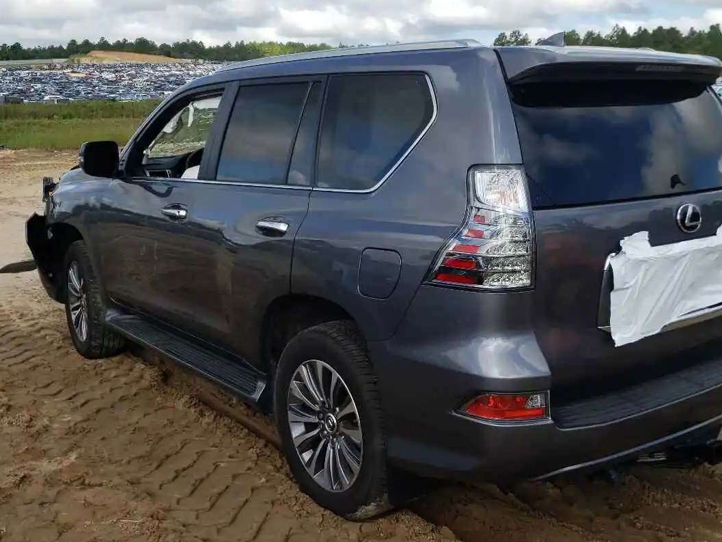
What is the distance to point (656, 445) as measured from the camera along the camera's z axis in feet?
9.91

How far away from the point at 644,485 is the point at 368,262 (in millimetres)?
1805

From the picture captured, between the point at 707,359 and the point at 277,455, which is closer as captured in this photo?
the point at 707,359

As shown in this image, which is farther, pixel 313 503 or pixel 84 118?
pixel 84 118

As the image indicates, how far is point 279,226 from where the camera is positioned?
11.8 ft

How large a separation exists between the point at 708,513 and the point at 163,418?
3011 mm

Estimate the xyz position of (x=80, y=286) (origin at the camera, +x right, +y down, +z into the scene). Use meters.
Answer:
(-1.97, 0.10, 5.87)

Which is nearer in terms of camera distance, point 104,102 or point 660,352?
point 660,352

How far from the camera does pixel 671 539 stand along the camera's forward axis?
3328mm

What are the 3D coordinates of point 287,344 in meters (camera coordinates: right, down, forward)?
(-0.33, 0.33, 3.69)

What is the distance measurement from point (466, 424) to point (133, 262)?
276cm

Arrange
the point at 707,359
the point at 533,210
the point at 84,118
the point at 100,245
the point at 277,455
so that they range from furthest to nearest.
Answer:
the point at 84,118 > the point at 100,245 > the point at 277,455 > the point at 707,359 > the point at 533,210

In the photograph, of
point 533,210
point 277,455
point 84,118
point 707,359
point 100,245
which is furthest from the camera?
point 84,118

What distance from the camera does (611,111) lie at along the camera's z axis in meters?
3.10

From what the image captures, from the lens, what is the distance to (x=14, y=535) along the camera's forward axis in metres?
3.58

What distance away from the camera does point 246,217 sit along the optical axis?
12.6 feet

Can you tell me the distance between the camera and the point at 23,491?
3999mm

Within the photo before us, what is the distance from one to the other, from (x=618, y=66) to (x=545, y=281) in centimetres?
91

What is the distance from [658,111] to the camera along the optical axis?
3.25 metres

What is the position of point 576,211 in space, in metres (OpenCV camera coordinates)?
(0.76, -0.21, 2.84)

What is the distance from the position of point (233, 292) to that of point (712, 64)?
2393 millimetres

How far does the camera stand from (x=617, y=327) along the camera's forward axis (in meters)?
2.90

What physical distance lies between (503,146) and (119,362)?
3902 millimetres
